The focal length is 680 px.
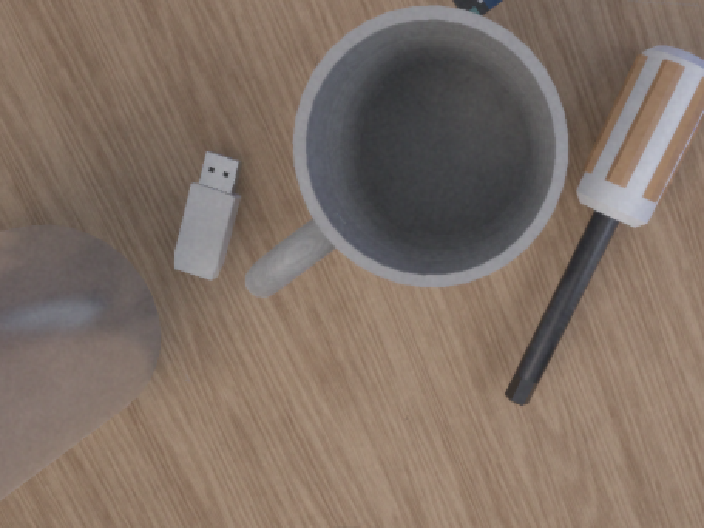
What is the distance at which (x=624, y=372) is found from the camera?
245mm

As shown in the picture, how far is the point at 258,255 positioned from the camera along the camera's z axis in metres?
0.26

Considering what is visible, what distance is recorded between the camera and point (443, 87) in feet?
0.77

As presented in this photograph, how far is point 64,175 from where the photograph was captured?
0.885 feet

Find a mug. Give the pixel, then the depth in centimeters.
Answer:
[423, 152], 24.1 centimeters

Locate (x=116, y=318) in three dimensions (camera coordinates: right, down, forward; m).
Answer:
(-0.078, 0.019, 0.245)

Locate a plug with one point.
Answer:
(209, 218)

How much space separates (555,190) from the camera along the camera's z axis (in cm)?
15.9

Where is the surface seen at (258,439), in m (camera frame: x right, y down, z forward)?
(-0.036, 0.069, 0.275)

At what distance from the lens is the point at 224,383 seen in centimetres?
27.3

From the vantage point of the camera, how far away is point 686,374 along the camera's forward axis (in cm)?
24.0

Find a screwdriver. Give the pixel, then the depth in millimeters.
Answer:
(624, 181), 207 millimeters

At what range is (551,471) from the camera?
0.26 m
